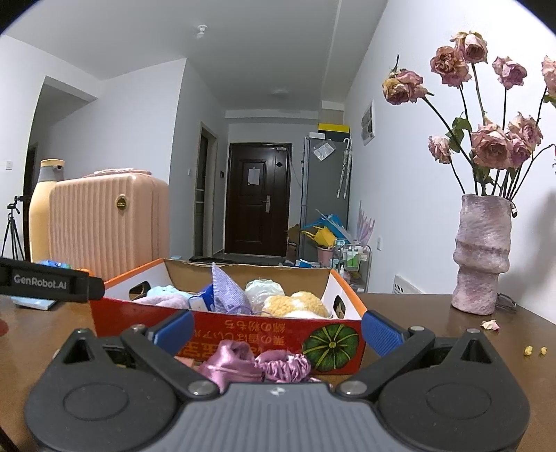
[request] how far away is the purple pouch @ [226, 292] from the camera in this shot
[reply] 0.31 m
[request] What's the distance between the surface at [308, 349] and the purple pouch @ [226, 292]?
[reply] 0.13 m
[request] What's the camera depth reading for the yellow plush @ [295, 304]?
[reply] 0.32 m
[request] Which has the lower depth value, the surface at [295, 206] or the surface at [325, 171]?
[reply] the surface at [325, 171]
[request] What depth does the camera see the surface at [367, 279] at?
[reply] 1.95 m
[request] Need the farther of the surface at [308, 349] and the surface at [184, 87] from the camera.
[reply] the surface at [184, 87]
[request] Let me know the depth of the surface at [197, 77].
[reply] 2.69 m
